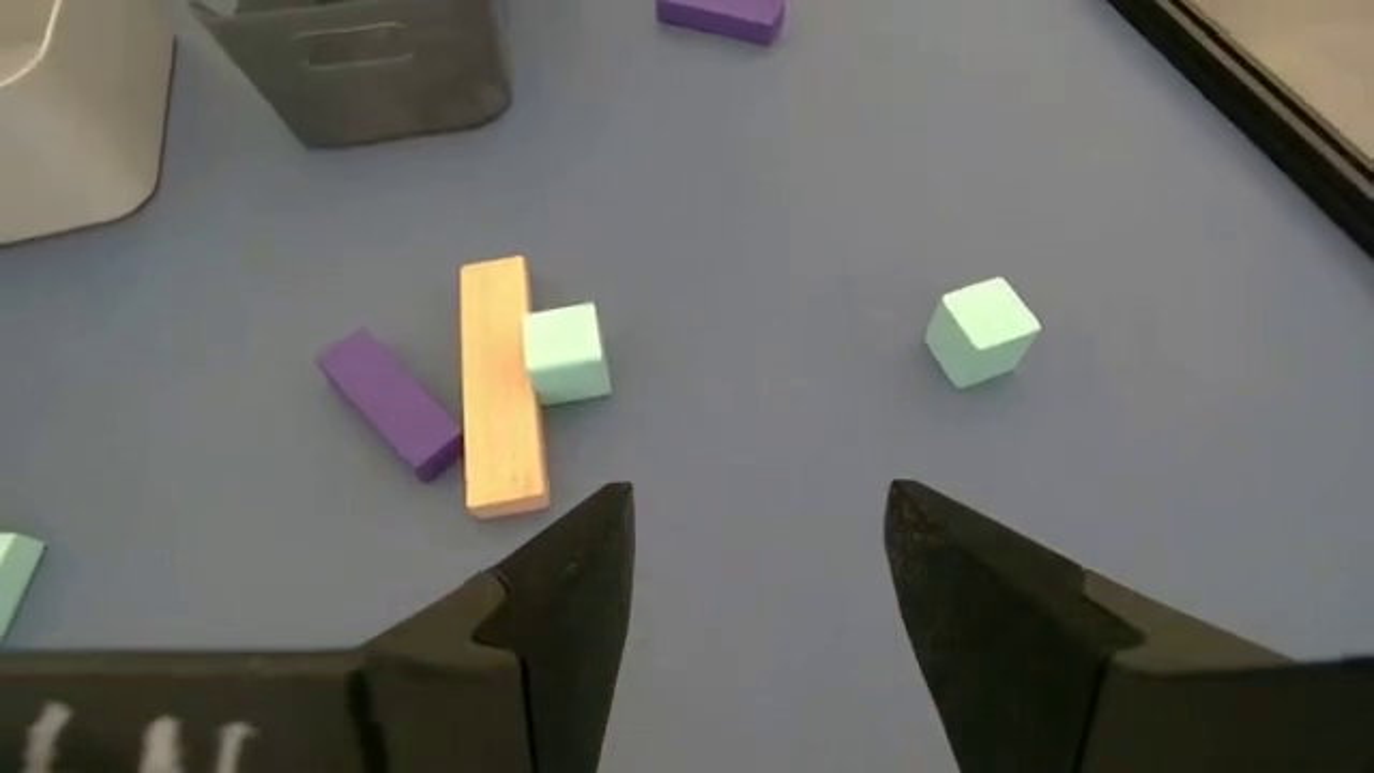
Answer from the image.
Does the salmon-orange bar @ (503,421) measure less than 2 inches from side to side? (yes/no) Yes
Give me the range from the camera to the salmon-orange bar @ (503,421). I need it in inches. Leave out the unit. 10.7
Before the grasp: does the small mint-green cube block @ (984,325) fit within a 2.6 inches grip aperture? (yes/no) Yes
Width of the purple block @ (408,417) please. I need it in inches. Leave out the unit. 0.9
